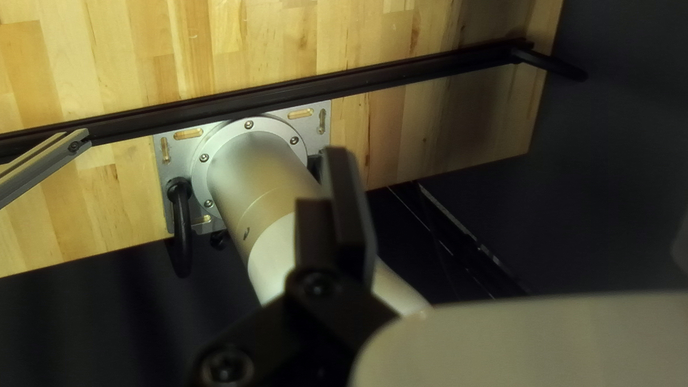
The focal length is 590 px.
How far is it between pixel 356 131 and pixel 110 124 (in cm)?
26.5

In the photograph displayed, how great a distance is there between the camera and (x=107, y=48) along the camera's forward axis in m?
0.486

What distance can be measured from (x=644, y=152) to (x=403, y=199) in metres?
0.437

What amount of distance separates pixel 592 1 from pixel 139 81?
0.484 metres

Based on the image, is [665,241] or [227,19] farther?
[227,19]

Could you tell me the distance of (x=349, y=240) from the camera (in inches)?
4.32

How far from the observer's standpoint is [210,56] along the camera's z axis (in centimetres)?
53.3

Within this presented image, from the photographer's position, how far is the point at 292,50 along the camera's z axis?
0.567 meters

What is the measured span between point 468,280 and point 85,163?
0.580 m

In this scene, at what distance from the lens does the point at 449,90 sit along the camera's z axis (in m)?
0.680

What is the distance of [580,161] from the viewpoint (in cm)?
72.7

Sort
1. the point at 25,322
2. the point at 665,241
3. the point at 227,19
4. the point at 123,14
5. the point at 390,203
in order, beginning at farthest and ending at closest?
1. the point at 390,203
2. the point at 25,322
3. the point at 227,19
4. the point at 123,14
5. the point at 665,241

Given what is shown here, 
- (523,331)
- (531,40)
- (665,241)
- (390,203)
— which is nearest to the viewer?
(523,331)

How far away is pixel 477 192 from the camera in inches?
35.14

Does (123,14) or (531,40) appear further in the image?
(531,40)

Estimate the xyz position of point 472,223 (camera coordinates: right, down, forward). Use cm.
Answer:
(18.8, 4.4, 91.0)

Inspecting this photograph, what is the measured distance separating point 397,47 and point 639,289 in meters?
0.374

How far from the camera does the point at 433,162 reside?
73.1 cm

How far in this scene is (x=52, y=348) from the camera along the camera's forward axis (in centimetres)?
74.7

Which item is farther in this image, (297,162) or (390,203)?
(390,203)

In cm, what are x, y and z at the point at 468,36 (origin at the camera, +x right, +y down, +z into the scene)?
(13.2, -16.9, 65.2)

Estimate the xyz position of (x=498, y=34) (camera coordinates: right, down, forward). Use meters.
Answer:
(0.167, -0.175, 0.666)

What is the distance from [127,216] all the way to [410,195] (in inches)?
21.58
